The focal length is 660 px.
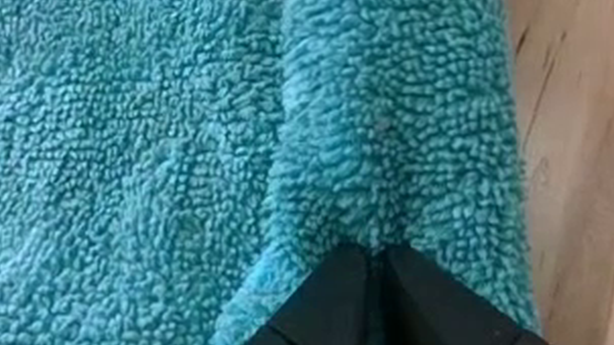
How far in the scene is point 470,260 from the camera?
0.333ft

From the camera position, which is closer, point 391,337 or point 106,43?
point 391,337

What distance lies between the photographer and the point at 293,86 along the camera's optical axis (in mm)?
113

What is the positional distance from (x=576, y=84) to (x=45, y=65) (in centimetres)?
11.0

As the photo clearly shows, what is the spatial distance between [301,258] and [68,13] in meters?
0.08

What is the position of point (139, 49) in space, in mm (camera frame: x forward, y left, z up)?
(140, 36, 26)

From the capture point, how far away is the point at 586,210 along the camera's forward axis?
0.11 meters

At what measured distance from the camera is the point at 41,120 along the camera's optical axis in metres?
0.14

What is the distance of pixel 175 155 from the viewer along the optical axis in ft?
0.43

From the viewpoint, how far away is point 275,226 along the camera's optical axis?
112 millimetres

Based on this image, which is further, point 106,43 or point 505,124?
point 106,43

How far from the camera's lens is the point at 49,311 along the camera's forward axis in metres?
0.12

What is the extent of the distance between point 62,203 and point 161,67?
34mm

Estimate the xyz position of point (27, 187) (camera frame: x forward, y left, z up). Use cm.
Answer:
(13.8, 5.8, -0.3)

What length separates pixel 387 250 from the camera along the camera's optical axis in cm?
10.2

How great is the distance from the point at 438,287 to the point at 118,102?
82mm

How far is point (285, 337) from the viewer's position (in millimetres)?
72

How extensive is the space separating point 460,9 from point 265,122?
1.64 inches

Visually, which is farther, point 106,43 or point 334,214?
point 106,43

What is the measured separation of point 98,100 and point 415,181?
72mm

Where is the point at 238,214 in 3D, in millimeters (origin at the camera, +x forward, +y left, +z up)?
(122, 13, -8)
